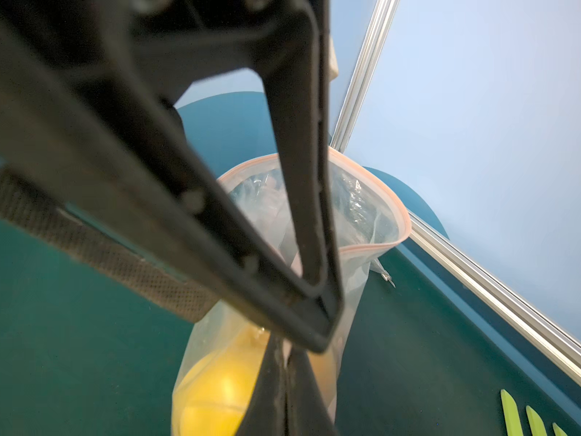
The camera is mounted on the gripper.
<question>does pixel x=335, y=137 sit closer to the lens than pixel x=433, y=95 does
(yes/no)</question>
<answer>No.</answer>
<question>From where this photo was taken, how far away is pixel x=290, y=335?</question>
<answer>About 68 mm.</answer>
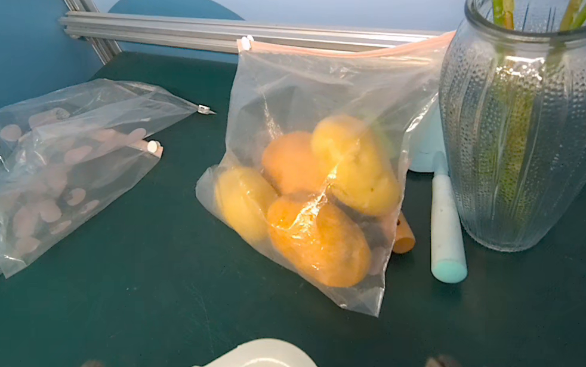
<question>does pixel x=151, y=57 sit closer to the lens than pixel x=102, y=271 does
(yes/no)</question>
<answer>No.</answer>
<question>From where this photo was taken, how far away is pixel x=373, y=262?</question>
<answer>About 345 mm.</answer>
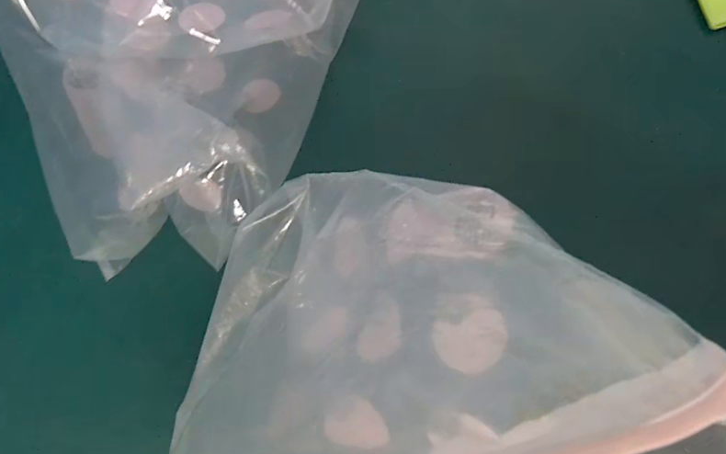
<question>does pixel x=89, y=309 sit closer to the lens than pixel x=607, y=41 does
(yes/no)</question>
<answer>Yes.</answer>
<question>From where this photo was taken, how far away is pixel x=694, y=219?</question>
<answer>About 388 mm.</answer>
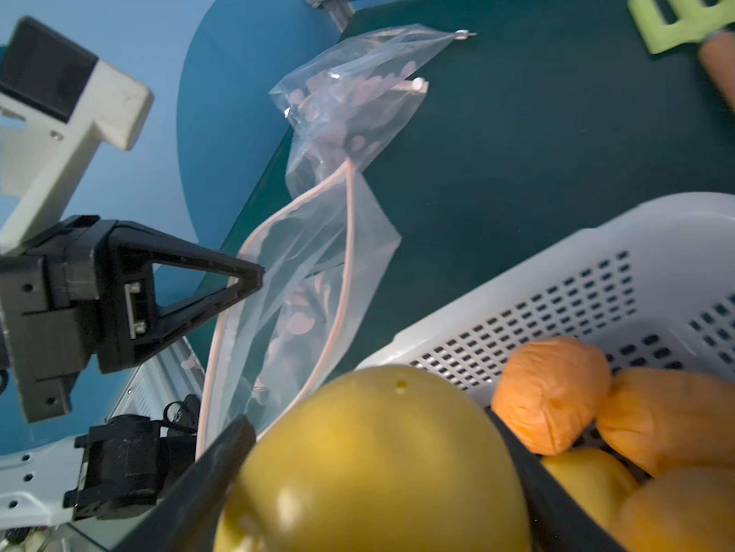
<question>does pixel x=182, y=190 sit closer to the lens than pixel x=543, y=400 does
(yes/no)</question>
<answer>No.</answer>
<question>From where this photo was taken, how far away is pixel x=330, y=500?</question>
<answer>About 64 mm.</answer>
